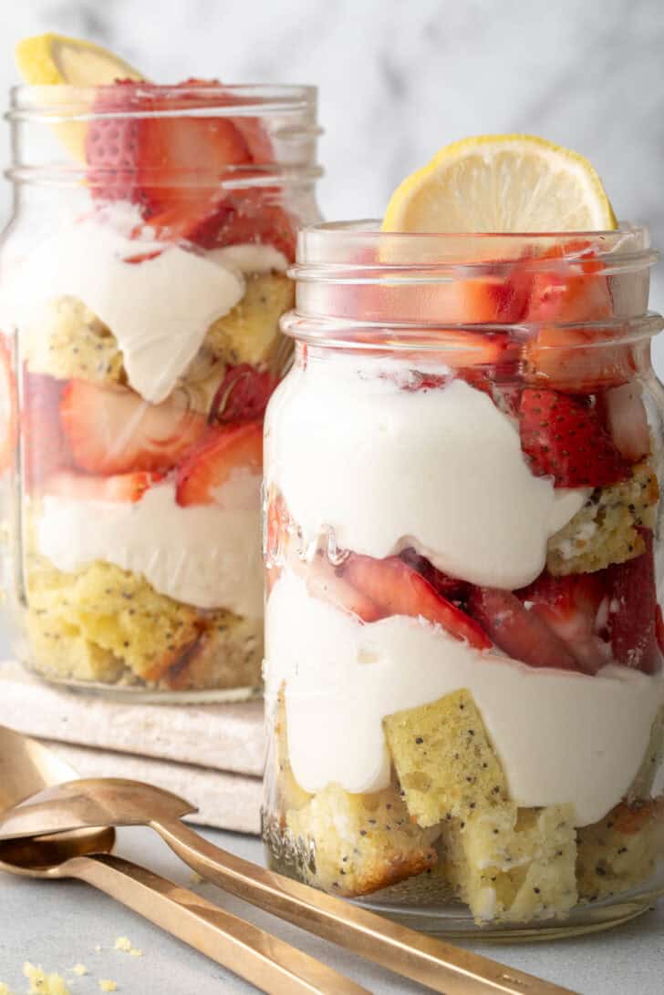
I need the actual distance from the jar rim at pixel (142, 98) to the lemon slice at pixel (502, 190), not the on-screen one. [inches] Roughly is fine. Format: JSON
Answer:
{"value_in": 4}
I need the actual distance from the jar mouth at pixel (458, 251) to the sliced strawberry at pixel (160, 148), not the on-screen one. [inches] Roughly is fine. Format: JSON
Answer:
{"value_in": 5}
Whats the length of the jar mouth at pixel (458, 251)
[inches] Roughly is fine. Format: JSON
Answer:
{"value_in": 3}
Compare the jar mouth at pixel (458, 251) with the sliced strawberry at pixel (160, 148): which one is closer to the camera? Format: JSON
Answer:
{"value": "jar mouth"}
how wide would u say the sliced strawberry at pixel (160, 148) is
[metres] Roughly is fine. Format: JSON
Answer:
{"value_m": 0.03}
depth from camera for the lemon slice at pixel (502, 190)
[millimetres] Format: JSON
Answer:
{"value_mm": 474}
